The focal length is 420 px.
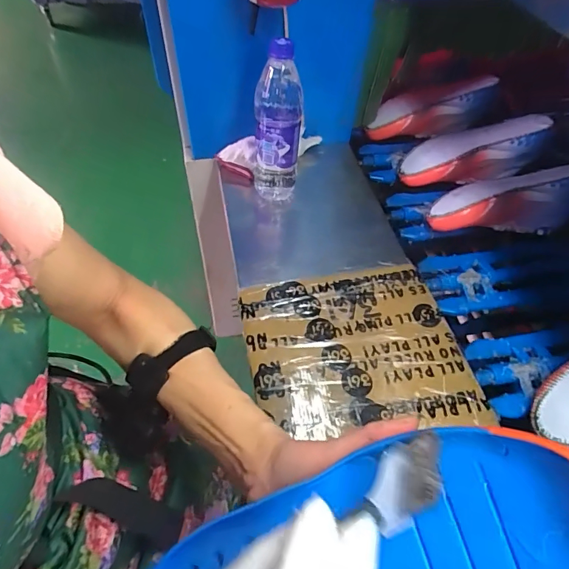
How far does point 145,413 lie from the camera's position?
0.382 metres

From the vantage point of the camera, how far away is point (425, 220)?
0.667 metres

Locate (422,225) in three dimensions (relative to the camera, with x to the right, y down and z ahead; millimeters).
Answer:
(219, -96, 668)

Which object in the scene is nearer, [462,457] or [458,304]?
[462,457]

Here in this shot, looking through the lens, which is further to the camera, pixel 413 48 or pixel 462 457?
pixel 413 48

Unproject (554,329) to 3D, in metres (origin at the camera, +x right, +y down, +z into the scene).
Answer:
(0.364, 0.060, 0.580)

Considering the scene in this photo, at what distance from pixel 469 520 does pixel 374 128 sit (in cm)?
68.7

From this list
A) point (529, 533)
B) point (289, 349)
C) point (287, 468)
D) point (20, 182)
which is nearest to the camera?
point (529, 533)

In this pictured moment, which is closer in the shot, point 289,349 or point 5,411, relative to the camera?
point 5,411

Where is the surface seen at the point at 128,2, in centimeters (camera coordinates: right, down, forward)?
(-90.5, -163.4, 232.2)

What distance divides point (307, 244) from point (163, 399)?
40.3 centimetres

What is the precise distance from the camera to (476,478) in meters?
0.238

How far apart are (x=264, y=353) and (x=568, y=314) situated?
1.424ft

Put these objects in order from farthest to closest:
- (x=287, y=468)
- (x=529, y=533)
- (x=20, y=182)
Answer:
1. (x=287, y=468)
2. (x=20, y=182)
3. (x=529, y=533)

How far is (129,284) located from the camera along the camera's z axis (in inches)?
15.76

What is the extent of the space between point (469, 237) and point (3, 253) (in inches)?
24.00

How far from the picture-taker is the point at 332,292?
0.544 metres

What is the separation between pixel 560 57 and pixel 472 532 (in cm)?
105.7

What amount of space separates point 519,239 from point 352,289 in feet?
0.955

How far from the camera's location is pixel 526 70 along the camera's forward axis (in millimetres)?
915

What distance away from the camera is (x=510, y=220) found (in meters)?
0.631

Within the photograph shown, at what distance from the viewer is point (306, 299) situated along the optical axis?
53.4 centimetres

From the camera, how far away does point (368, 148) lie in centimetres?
77.7
